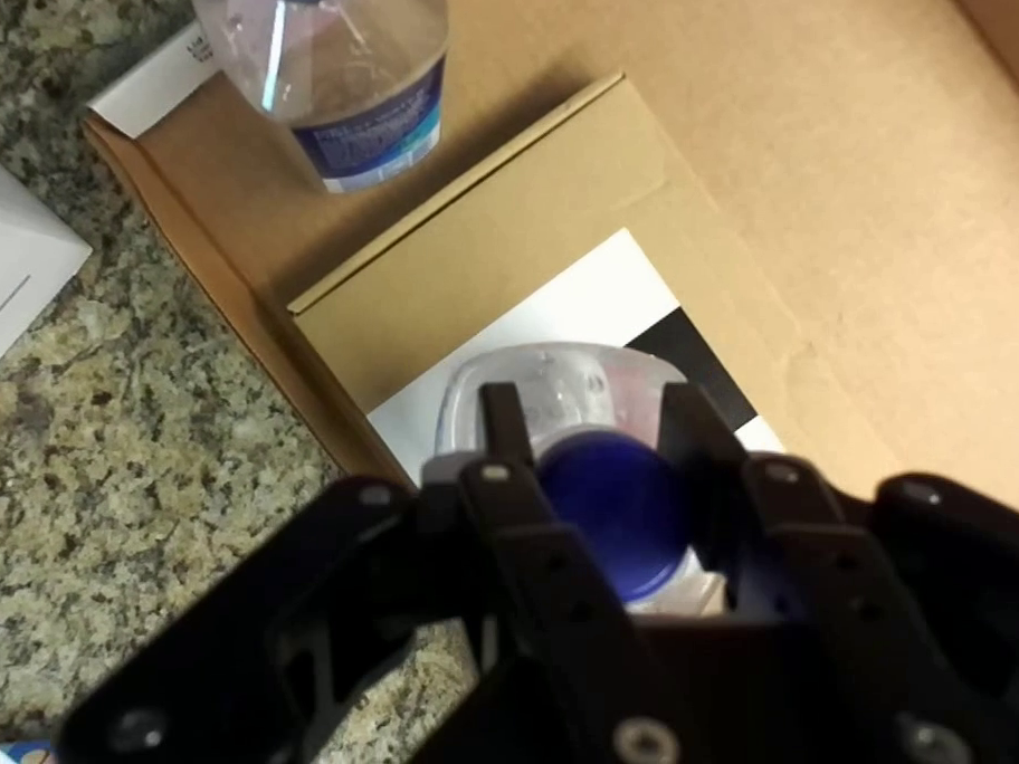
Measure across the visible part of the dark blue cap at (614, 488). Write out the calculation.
Actual size ≈ 2.9 cm
Edges: (574, 435), (676, 568)
Apparent size = sqrt((676 - 574)^2 + (568 - 435)^2) = 168 px
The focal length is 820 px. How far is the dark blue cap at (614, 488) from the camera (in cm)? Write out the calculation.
Depth = focal length * actual size / apparent size = 820 * 2.9 / 168 = 14.2 cm
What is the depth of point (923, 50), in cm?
34.9
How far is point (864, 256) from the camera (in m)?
0.352
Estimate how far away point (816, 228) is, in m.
0.351
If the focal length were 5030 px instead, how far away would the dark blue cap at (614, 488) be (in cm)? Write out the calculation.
Depth = focal length * actual size / apparent size = 5030 * 2.9 / 168 = 86.8 cm
